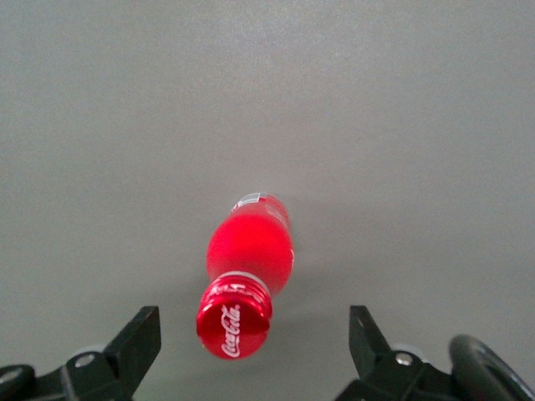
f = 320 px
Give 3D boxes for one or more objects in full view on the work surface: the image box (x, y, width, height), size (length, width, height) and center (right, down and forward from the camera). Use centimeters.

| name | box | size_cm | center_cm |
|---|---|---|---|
| red coca-cola bottle | [196, 193, 97, 166] | [4.4, 4.1, 18.4] | [-0.8, 2.3, 20.4] |

